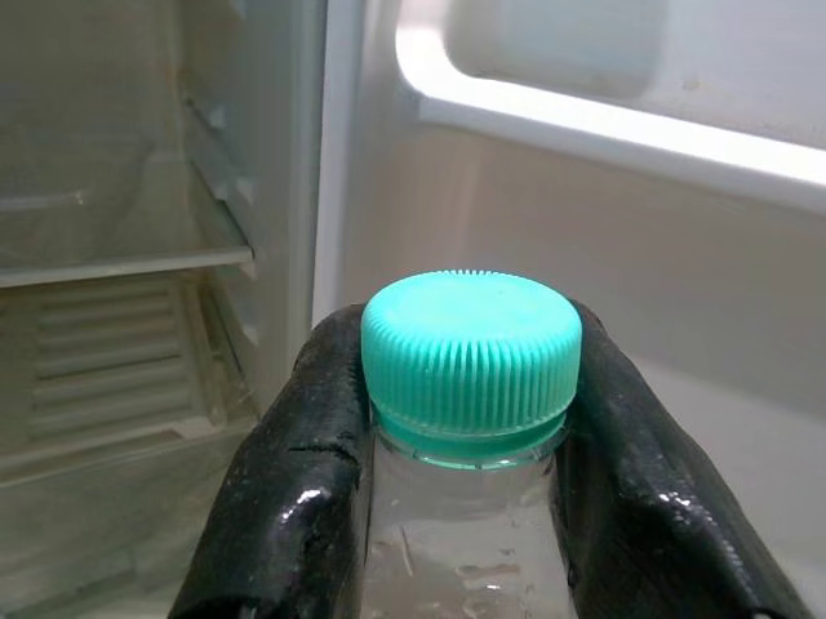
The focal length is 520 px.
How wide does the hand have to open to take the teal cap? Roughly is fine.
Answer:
About 3 centimeters across.
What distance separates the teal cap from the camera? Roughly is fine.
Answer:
Maybe 6 centimeters.
